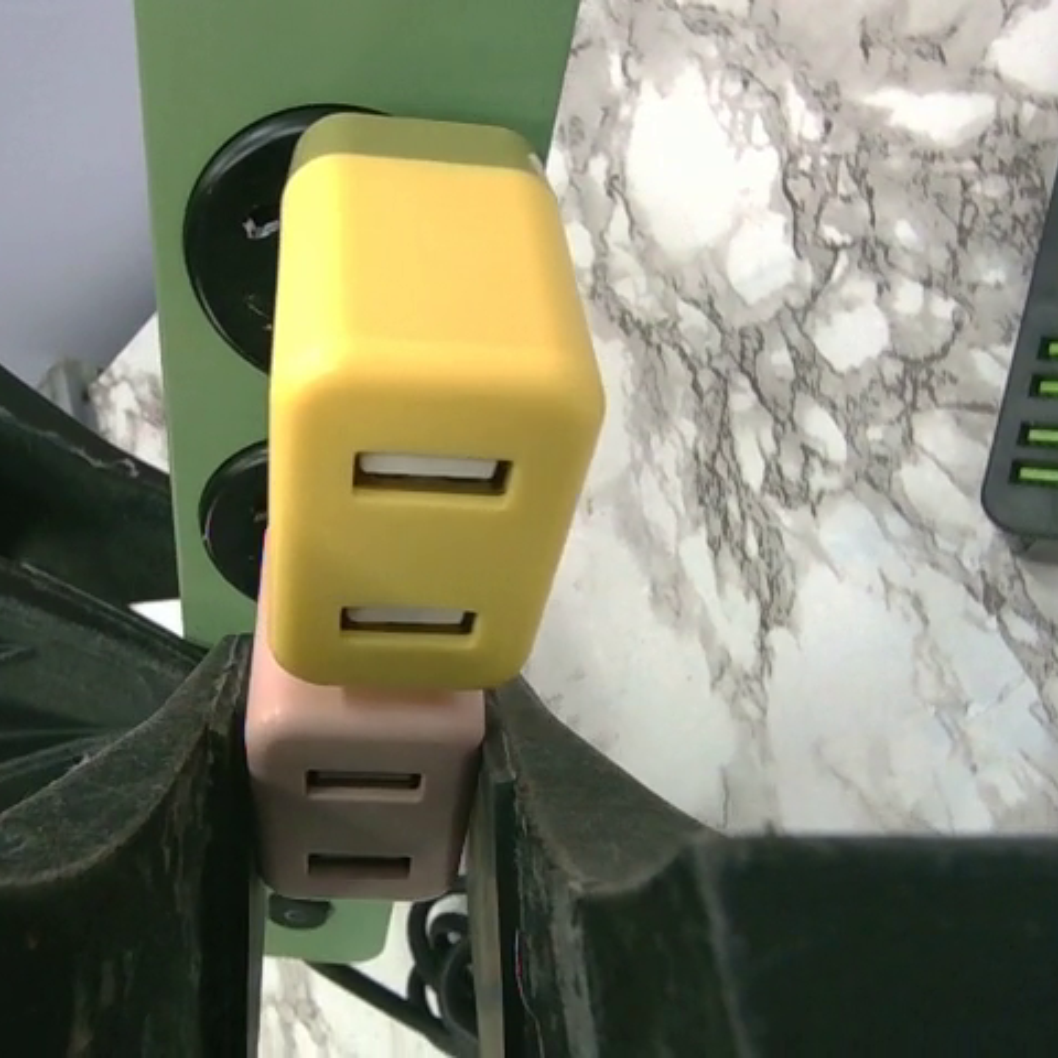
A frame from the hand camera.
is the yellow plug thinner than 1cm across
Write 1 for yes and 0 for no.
0
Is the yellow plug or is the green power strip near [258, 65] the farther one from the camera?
green power strip
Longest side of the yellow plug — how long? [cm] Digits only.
5.6
